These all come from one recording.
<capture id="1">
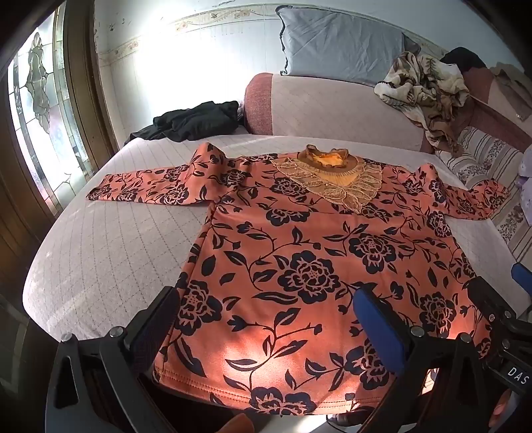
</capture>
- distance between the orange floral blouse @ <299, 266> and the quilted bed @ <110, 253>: 305 mm
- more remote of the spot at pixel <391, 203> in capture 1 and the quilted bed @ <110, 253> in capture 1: the spot at pixel <391, 203> in capture 1
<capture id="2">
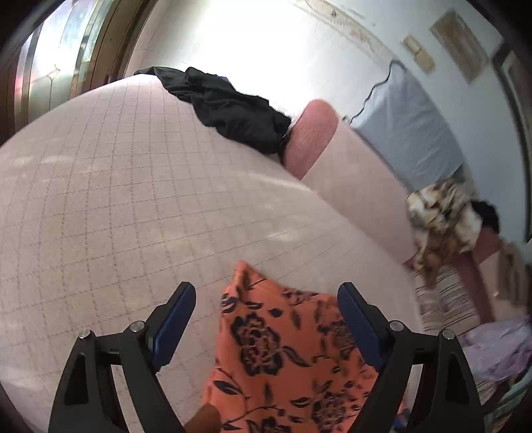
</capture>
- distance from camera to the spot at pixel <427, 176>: 616 mm
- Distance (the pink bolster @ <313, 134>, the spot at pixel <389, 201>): 342 mm
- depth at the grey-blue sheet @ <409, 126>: 525 mm
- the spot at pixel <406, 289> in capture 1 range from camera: 215 mm
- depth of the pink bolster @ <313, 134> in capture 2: 504 mm
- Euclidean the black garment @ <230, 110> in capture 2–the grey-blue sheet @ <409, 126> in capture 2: 614 mm
